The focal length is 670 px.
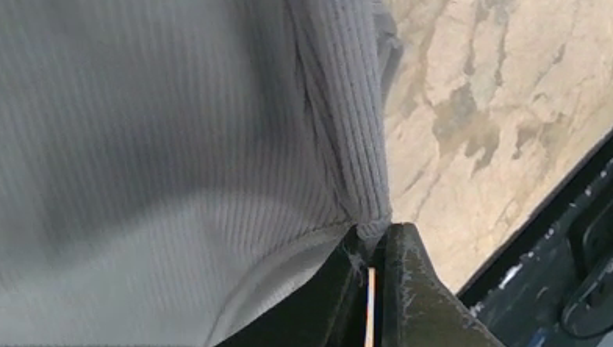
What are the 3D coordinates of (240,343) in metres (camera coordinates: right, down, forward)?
(-0.008, 0.021, 0.087)

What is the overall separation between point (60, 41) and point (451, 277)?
0.651ft

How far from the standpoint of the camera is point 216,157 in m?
0.199

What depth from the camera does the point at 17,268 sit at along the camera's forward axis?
0.182 meters

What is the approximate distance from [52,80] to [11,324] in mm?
64

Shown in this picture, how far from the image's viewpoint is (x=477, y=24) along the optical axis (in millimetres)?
251

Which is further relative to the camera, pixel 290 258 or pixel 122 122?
pixel 290 258

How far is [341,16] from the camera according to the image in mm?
170

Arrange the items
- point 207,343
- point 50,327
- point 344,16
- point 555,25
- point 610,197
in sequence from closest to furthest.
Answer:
point 344,16, point 50,327, point 207,343, point 555,25, point 610,197

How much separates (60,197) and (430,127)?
135 mm

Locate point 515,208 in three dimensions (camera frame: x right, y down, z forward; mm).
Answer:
(101, 17, 315)

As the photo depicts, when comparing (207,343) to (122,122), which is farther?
(207,343)

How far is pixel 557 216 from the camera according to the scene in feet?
1.108

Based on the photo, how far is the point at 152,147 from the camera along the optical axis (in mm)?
189

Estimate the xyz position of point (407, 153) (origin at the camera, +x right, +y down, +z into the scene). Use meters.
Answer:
(0.039, -0.007, 0.254)

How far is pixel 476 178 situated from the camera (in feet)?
0.937

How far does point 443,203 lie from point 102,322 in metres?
0.140

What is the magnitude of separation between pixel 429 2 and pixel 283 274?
10.6 cm

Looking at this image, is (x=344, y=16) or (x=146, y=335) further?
(x=146, y=335)

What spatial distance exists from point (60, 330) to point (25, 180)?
0.149 feet

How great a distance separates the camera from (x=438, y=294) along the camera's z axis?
10.5cm

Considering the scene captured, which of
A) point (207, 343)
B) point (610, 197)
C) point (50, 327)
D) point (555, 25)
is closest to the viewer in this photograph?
point (50, 327)

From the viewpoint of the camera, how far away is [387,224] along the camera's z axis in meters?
0.152
